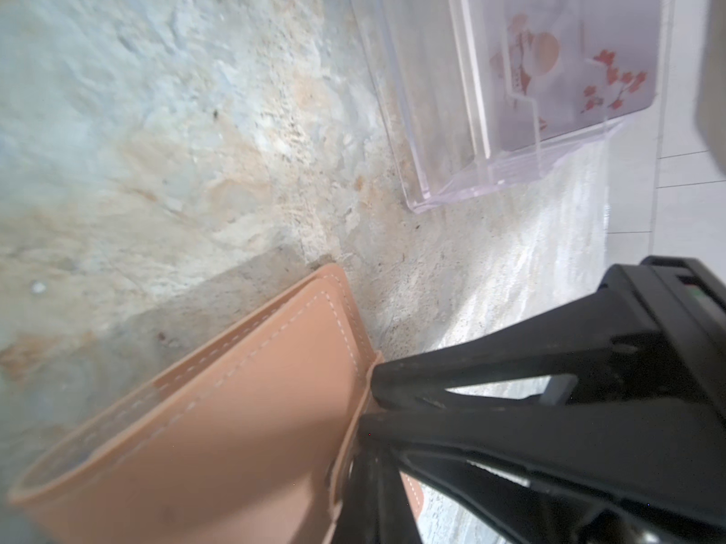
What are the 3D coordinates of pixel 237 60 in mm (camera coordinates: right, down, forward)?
(-30, -47, 76)

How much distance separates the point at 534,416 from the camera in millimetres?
72

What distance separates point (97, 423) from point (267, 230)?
0.170ft

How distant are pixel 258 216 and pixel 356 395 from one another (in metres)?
0.063

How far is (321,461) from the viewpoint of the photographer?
0.092 metres

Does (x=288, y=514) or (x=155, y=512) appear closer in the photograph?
(x=155, y=512)

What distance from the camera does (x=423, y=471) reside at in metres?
0.094

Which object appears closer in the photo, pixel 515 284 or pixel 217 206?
pixel 217 206

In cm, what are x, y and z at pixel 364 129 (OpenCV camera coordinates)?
(0.0, -4.4, 10.3)

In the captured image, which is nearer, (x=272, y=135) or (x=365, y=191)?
(x=272, y=135)

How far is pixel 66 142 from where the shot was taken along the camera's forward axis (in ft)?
0.190

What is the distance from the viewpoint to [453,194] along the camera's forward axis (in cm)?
13.4

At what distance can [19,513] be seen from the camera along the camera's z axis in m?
0.054

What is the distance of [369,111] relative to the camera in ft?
0.341

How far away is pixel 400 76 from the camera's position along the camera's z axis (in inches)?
4.39

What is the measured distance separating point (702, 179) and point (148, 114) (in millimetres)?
653

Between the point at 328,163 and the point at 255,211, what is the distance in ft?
0.090

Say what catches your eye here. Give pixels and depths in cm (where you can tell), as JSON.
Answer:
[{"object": "clear plastic stand", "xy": [445, 140]}, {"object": "holder", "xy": [234, 423], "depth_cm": 7.5}]
